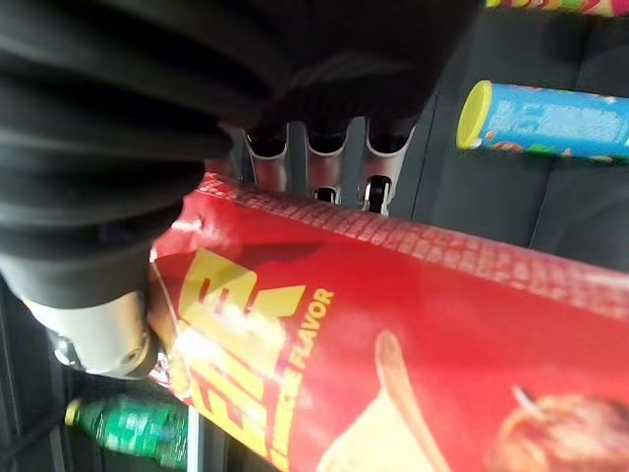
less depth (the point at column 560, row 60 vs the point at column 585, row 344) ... The point at column 585, row 344.
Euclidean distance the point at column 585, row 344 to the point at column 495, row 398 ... 0.02 metres.
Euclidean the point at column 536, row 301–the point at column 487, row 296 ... 0.01 metres.
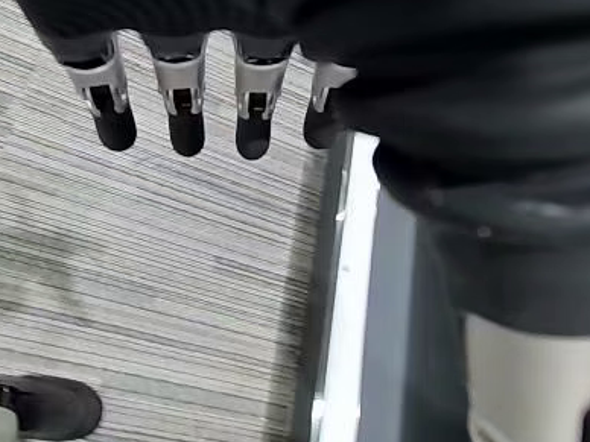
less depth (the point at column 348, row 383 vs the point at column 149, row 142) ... The point at column 348, row 383.
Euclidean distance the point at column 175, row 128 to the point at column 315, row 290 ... 0.50 metres.
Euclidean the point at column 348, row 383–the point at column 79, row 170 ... 0.42 metres.
